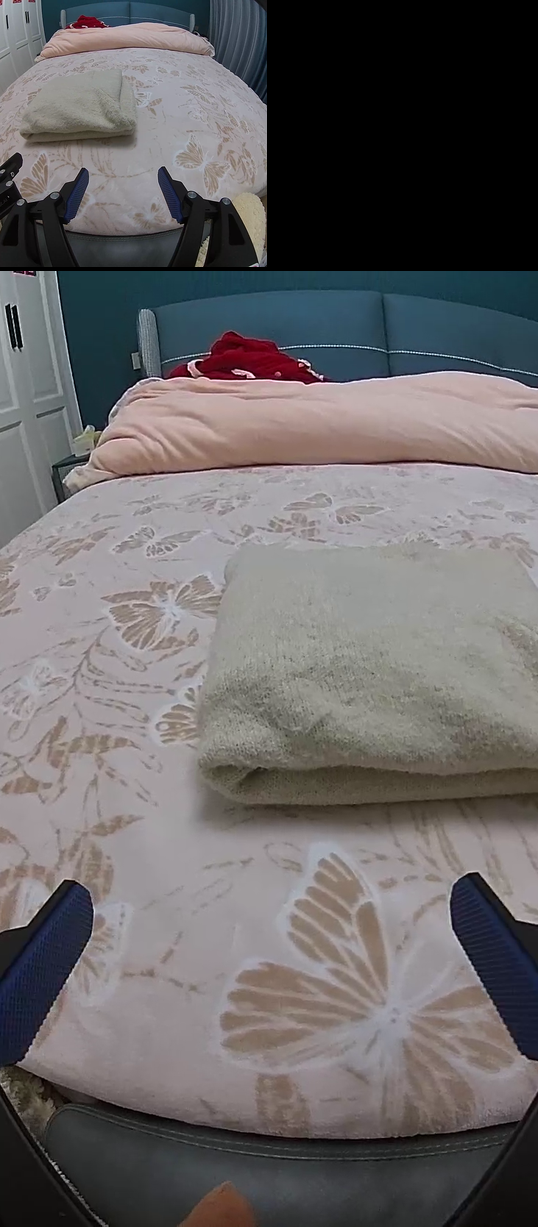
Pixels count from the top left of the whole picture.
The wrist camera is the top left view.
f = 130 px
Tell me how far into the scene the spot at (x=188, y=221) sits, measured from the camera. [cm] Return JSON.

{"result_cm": 5.2}

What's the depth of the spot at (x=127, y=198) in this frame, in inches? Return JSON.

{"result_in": 6.9}

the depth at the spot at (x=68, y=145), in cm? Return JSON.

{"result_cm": 22.4}

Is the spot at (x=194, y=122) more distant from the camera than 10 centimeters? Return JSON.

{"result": true}

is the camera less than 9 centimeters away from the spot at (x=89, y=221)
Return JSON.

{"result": false}

